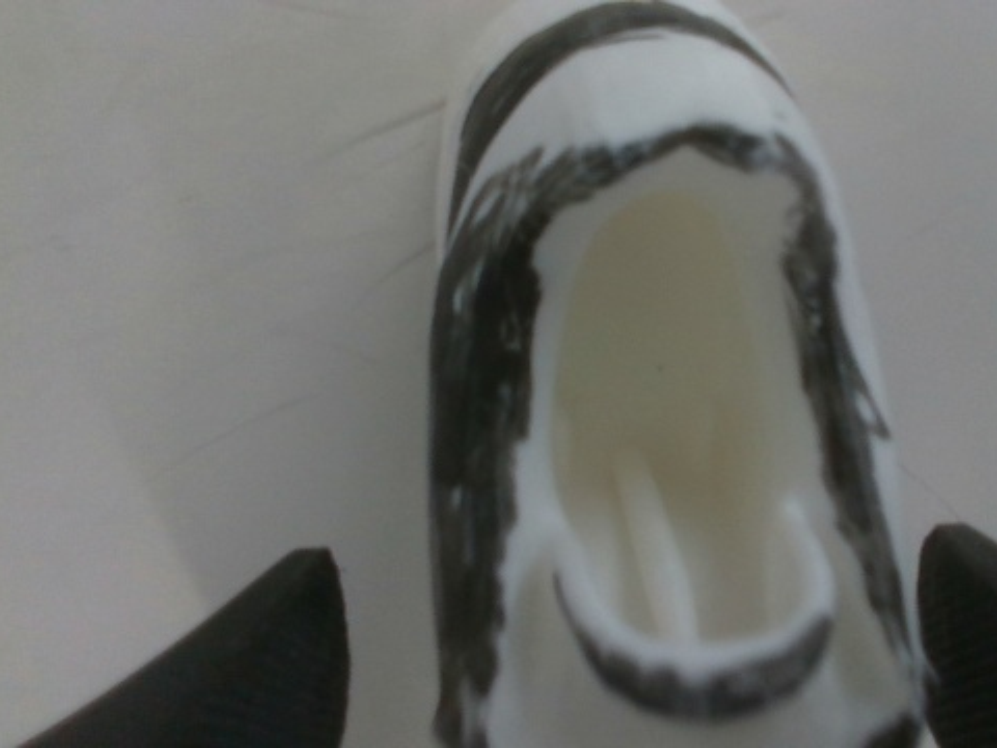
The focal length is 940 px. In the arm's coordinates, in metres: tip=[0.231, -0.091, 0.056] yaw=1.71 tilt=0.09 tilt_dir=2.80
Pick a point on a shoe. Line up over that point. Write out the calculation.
Shoe: pixel (661, 395)
Going straight down, the gripper lands at: (639, 619)
Error right in the picture ≈ 0.004 m
Error up in the picture ≈ 0.024 m
Picture right, in the arm's axes = (cos(yaw), sin(yaw)) = (cos(1.71), sin(1.71)) = (-0.139, 0.990)
Picture up, in the arm's axes = (-sin(yaw), cos(yaw)) = (-0.990, -0.139)
Move = error right × picture right + error up × picture up = 0.004 × (-0.139, 0.990) + 0.024 × (-0.990, -0.139) = (-0.024, 0.001) m
Goal = tip + move = (0.231, -0.091) + (-0.024, 0.001) = (0.207, -0.090) m
Length of the move = √((-0.024)² + 0.001²) = 0.024 m
Lined up before the move (within 0.02 m)? 0.024 ≥ 0.02, so no
